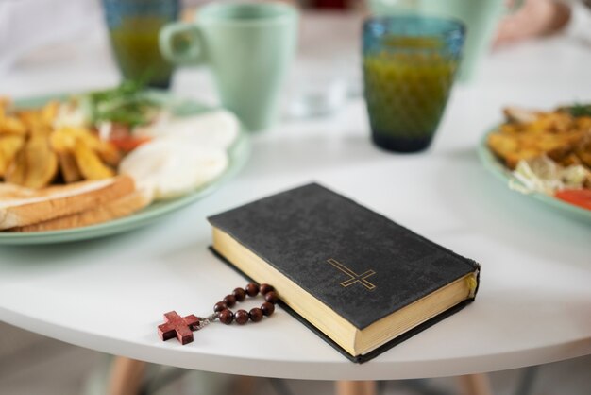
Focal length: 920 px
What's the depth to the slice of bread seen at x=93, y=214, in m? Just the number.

0.633

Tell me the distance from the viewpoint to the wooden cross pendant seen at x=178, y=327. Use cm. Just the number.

54.9

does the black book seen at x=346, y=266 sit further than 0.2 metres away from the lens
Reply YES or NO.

YES

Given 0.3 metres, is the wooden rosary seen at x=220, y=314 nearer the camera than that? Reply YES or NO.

NO

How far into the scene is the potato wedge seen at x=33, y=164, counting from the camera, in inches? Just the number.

27.8

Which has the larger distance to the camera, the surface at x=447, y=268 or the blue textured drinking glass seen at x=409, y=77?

blue textured drinking glass seen at x=409, y=77

